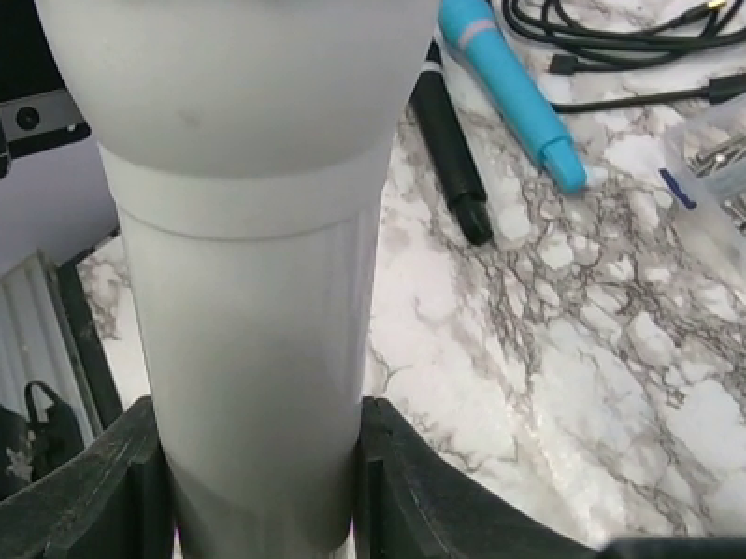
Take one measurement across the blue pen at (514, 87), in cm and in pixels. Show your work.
True size ≈ 3.7 cm
Endpoints: (490, 103), (531, 77)
Apparent size = √((531 − 490)² + (103 − 77)²) = 49 px
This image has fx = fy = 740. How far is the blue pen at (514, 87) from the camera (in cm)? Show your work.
Distance = focal length × true size / apparent size = 740 × 3.7 / 49 = 55.9 cm
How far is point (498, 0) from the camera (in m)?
0.658
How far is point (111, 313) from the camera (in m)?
0.690
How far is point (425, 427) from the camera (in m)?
0.513
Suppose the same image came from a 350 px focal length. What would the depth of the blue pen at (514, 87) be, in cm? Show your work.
Distance = focal length × true size / apparent size = 350 × 3.7 / 49 = 26.4 cm
